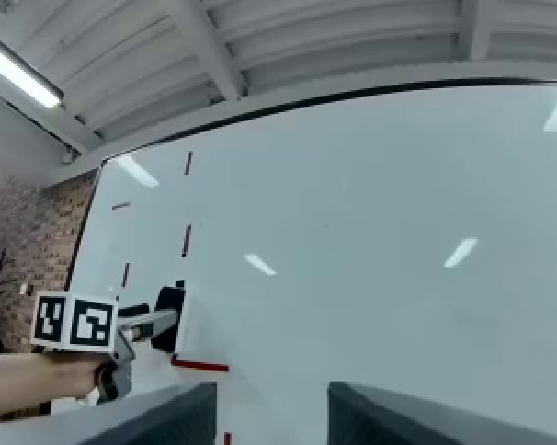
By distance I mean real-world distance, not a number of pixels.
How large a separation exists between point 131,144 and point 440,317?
7.679 ft

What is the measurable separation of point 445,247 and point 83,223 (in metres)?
0.84

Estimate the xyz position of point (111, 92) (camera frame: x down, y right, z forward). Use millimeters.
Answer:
(-1054, -1310, 1915)

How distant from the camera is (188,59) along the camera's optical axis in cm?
172.0

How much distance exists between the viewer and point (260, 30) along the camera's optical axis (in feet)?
5.03

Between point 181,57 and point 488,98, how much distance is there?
1.85 metres

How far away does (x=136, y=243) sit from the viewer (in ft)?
1.86

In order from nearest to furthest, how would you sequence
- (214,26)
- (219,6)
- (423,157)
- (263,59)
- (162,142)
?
(423,157) < (162,142) < (219,6) < (214,26) < (263,59)

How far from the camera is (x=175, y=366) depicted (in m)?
0.42

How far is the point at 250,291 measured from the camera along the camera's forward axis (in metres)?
0.43

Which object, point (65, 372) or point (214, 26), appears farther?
point (214, 26)

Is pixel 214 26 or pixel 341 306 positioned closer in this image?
pixel 341 306

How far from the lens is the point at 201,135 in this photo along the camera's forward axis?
0.64 meters

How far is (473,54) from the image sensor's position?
4.374 ft

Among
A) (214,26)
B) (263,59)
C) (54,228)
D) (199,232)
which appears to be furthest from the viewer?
(54,228)

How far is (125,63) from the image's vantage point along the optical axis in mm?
1689

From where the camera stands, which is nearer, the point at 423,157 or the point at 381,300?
the point at 381,300

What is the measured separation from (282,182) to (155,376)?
41.9cm

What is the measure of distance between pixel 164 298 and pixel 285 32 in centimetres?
172.1

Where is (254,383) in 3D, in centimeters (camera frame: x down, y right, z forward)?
(23.9, -3.5, 37.1)

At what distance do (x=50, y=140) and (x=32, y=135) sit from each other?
0.637 feet

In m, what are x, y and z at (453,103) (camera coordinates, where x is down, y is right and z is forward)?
(-0.227, 0.326, 0.460)

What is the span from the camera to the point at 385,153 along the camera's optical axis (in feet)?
1.51
